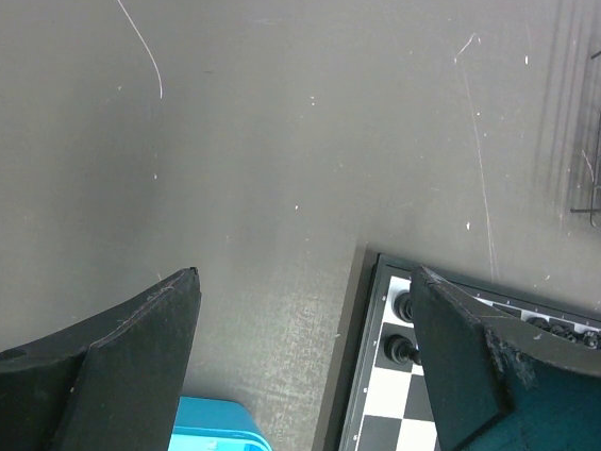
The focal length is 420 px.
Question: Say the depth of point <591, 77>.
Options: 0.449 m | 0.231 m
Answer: 0.449 m

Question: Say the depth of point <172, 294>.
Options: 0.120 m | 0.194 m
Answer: 0.120 m

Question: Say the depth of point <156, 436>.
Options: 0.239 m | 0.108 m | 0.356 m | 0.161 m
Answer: 0.108 m

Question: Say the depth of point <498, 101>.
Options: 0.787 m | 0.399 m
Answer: 0.399 m

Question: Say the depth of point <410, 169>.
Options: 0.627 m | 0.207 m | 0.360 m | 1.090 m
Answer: 0.360 m

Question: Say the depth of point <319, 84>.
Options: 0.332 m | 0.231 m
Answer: 0.332 m

